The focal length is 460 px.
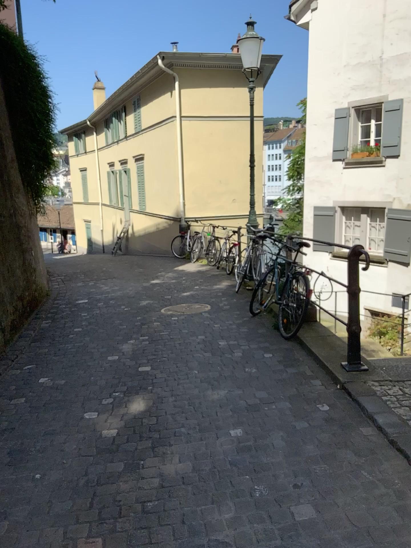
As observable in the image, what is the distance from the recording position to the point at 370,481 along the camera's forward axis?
7.28 ft

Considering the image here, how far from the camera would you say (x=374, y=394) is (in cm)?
312

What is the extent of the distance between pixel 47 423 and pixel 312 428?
174cm

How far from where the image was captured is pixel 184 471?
2.43 meters

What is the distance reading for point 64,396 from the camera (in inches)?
139

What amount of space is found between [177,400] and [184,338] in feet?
5.37

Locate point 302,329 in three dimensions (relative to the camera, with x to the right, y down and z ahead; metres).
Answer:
(0.99, 0.60, 4.80)

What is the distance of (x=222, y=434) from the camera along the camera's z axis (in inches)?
110

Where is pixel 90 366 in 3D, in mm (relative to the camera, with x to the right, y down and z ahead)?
(-1060, 853, 4199)

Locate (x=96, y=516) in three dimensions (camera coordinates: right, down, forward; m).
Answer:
(-0.51, 1.12, 2.12)

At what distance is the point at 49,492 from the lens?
2330 mm

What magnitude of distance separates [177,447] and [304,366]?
1.54 m

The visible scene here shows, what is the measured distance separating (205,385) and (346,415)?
1.11m

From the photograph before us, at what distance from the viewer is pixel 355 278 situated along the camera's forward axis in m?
3.40

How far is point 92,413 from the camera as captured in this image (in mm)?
3203

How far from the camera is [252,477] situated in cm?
233
